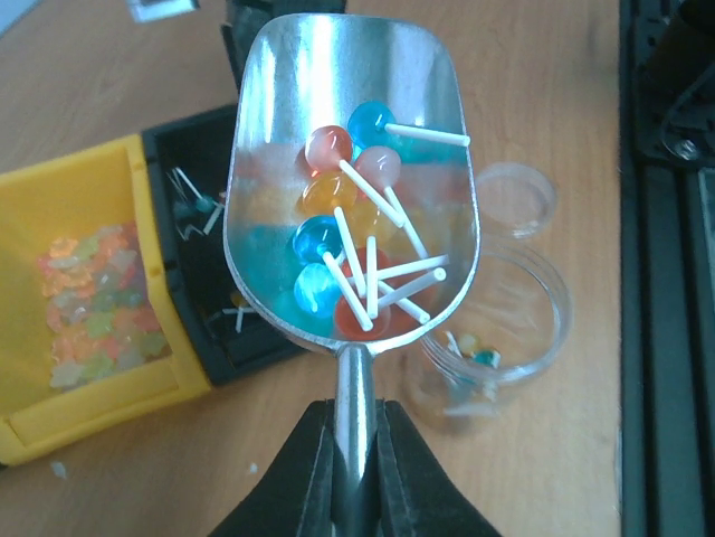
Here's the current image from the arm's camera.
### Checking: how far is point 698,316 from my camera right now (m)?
about 0.288m

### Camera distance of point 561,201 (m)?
about 0.344m

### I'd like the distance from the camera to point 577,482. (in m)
about 0.243m

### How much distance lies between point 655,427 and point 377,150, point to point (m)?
about 0.250m

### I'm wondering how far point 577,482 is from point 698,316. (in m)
about 0.145m

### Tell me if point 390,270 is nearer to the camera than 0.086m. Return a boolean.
false

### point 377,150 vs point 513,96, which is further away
point 513,96

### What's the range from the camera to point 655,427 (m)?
about 0.255m

